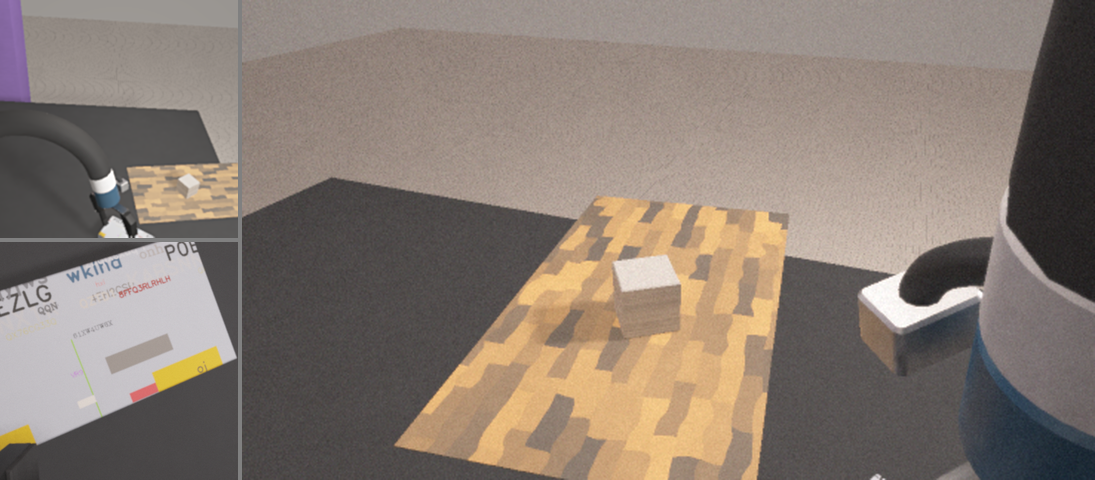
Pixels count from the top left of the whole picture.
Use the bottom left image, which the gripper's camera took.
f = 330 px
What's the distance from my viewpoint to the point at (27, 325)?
That's 17.9 cm.

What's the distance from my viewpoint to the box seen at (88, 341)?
That's 18.3 cm.

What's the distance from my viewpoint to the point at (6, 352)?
That's 17.7 cm.

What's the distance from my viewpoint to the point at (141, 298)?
That's 18.9 cm.

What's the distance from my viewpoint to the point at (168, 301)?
That's 19.1 cm.

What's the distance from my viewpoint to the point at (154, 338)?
That's 18.9 cm.

